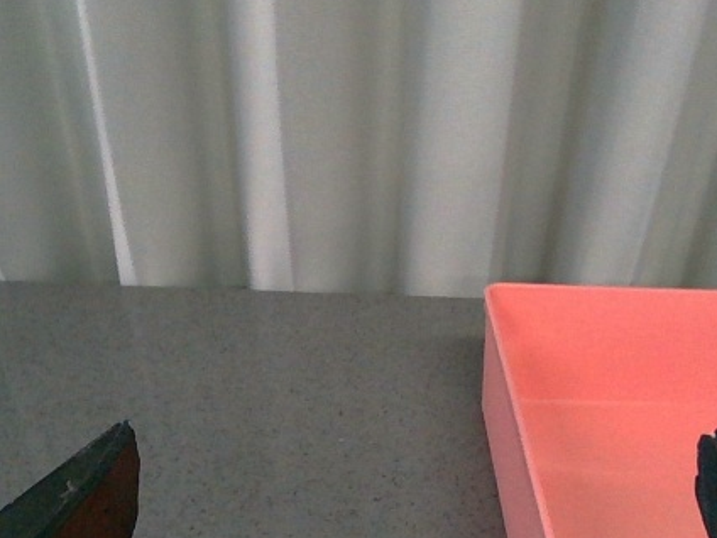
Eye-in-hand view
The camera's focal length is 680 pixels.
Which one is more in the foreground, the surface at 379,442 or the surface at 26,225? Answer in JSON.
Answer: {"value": "surface at 379,442"}
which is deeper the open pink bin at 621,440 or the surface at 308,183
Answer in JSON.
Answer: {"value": "surface at 308,183"}
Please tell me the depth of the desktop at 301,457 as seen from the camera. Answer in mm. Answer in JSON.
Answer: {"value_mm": 483}
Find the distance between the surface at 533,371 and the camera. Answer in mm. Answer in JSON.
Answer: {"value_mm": 529}
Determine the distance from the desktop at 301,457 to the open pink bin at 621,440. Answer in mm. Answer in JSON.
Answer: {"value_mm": 238}
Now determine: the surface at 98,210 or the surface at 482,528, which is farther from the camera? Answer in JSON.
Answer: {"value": "surface at 98,210"}
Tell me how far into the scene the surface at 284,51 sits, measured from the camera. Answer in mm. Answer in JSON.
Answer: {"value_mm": 568}
